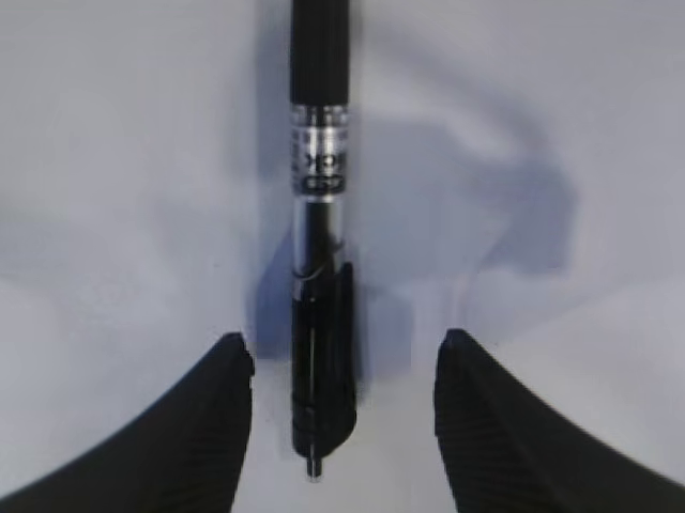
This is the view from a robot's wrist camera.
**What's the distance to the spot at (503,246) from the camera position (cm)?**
12.0 cm

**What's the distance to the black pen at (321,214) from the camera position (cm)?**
10.9 cm

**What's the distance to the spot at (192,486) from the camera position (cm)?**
7.7 cm

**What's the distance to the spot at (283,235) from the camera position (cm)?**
11.9 cm

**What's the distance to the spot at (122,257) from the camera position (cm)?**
12.1 cm

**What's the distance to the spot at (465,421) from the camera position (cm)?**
9.6 cm

